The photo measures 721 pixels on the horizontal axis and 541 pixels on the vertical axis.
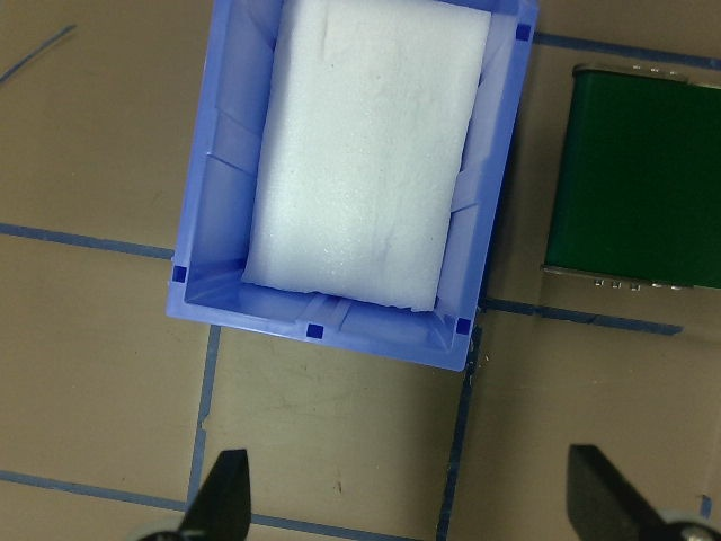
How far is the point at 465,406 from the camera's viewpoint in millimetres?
485

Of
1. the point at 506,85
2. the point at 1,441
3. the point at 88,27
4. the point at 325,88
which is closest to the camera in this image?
the point at 506,85

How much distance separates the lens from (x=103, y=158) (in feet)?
1.568

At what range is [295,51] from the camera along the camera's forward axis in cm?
43.7

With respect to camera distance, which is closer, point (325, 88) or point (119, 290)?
point (325, 88)

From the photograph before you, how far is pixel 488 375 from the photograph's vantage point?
482 mm

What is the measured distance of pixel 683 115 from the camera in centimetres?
39.1

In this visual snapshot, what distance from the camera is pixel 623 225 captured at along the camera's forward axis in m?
0.398

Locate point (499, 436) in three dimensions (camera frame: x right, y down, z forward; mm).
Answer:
(126, 153, 486)

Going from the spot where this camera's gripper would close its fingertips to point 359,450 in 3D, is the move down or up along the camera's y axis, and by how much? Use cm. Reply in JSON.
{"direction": "down", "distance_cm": 10.9}

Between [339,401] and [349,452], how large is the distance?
0.162 feet

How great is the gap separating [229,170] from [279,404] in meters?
0.226

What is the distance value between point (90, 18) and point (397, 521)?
0.542m

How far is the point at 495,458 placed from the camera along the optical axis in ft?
1.598

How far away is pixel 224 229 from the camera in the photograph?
39.8 centimetres

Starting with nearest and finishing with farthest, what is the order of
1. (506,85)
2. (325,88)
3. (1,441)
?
(506,85)
(325,88)
(1,441)

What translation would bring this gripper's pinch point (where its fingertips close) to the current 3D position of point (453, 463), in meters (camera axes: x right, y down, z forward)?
(0.072, 0.121, 0.328)

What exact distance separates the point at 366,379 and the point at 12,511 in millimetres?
369

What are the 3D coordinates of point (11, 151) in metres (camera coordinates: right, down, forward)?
(-0.325, -0.112, 0.480)

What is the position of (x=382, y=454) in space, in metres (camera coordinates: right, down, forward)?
(0.018, 0.171, 0.490)

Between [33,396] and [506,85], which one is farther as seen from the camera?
[33,396]

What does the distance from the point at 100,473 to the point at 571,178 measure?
499 millimetres

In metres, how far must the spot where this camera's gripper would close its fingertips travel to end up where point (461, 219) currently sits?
0.256

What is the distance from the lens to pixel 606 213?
1.305ft

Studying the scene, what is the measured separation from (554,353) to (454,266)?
0.530 ft

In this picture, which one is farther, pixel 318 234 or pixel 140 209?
pixel 140 209

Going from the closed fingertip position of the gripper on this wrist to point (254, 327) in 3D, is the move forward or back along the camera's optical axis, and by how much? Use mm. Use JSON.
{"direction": "forward", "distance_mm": 183}
